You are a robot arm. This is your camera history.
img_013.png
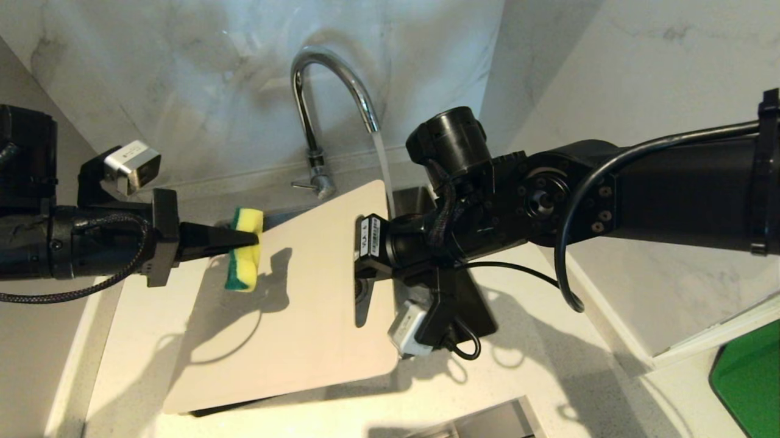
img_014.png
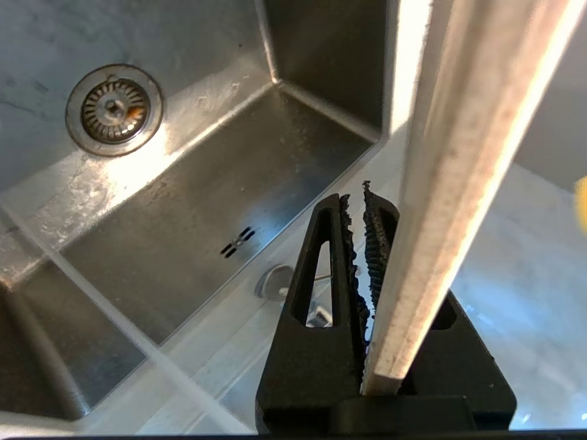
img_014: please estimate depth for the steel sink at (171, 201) 56.3 cm
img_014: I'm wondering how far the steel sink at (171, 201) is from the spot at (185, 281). 12.1 cm
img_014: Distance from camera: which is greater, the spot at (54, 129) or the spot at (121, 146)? the spot at (121, 146)
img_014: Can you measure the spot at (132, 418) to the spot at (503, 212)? 63.6 cm
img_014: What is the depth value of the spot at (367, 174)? 60.2 cm
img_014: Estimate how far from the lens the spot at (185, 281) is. 50.9 cm
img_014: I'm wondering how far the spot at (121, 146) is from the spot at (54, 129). 8.6 cm
